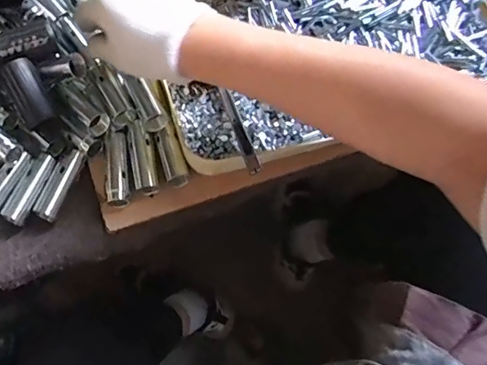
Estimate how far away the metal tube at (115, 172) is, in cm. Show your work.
Endpoints: (113, 129), (118, 206)
Actual size: about 7.3 cm
Size in pixels = sqrt((118 - 113)^2 + (206 - 129)^2) = 77 px
Focal length: about 460 px
Distance = focal length * actual size / size in pixels = 460 * 7.3 / 77 = 43.6 cm
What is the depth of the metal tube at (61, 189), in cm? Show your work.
Endpoints: (78, 149), (41, 218)
Actual size: about 7.4 cm
Size in pixels = sqrt((78 - 41)^2 + (218 - 149)^2) = 78 px
Distance = focal length * actual size / size in pixels = 460 * 7.4 / 78 = 43.6 cm
